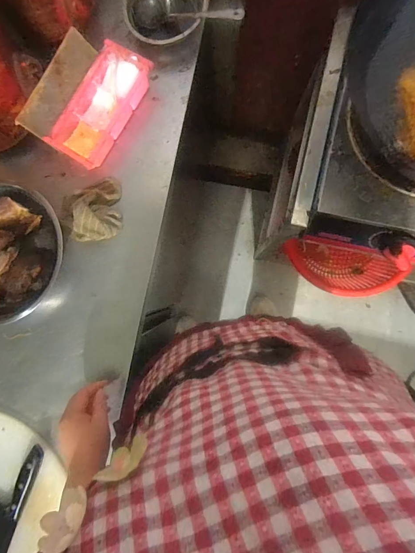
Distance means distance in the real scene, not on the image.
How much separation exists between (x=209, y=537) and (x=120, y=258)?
49.3cm

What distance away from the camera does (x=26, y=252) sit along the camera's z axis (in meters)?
0.595

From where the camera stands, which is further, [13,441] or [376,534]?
[13,441]

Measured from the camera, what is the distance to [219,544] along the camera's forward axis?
17.6cm

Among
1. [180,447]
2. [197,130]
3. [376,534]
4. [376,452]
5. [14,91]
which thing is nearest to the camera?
[376,534]

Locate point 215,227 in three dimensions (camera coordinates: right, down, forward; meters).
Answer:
(0.018, -0.203, 1.367)

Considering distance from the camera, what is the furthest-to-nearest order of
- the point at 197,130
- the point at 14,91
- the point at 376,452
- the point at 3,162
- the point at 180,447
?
the point at 197,130 > the point at 3,162 > the point at 14,91 > the point at 180,447 > the point at 376,452

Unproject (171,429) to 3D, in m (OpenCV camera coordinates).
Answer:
(-0.028, 0.105, 0.252)

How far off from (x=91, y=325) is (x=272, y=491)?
19.93 inches

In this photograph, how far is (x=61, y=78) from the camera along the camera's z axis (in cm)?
57.1

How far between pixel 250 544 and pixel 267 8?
3.036 feet

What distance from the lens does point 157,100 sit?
0.624 m

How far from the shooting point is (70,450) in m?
0.496

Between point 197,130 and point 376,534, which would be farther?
point 197,130

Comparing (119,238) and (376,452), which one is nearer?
(376,452)

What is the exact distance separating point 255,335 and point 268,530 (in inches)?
8.87

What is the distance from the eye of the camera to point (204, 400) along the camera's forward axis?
0.266 meters

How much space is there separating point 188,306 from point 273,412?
115.3 centimetres

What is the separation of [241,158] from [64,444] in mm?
1232

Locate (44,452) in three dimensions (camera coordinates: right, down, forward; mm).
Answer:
(-295, 309, 616)

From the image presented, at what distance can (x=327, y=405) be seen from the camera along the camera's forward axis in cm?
21.8

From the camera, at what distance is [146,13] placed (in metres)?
0.596

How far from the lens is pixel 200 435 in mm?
226
